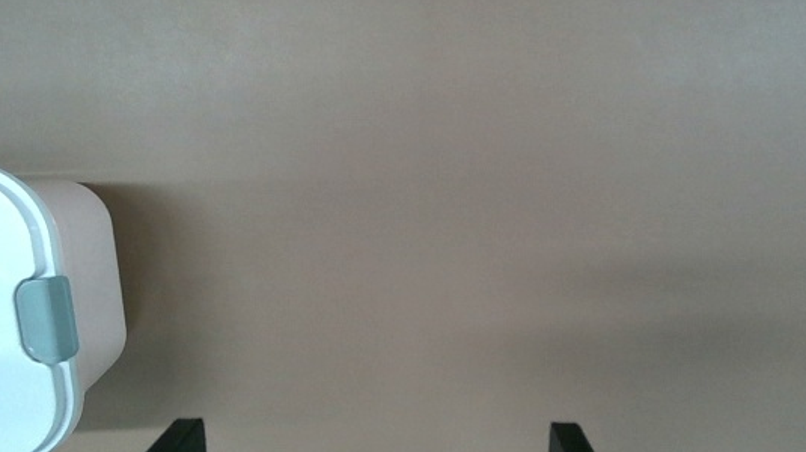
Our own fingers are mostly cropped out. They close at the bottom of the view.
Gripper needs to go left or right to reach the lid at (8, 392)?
Left for the lid at (8, 392).

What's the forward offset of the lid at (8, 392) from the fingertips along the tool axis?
27 cm.

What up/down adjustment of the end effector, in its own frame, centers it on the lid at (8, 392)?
You'd move 10 cm down.

